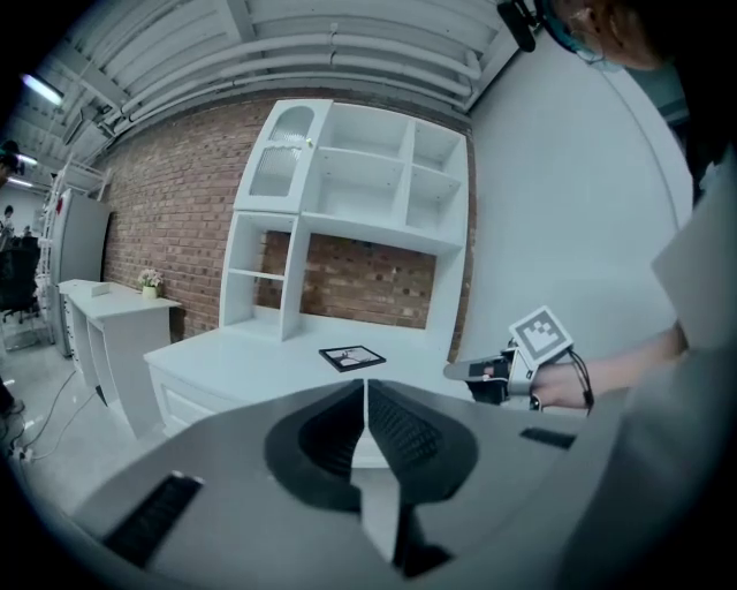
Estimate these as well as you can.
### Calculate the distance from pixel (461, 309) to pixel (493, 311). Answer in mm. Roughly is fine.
236

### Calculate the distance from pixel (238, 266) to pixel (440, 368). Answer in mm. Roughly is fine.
950

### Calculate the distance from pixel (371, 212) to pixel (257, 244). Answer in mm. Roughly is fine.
619

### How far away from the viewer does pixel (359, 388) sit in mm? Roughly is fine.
98

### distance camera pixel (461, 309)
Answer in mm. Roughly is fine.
1054

